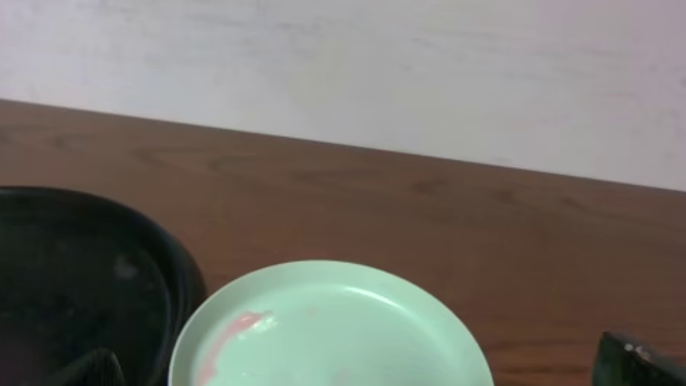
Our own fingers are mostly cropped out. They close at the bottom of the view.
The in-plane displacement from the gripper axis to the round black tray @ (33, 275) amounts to 23.8 cm to the left and 12.6 cm down.
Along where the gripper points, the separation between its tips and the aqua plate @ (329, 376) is 15.3 cm.
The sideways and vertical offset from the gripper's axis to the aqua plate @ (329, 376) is 1.0 cm to the left and 14.7 cm down.
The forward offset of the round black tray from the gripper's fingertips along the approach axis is 23.2 cm.
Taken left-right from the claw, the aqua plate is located 1.0 cm to the left.
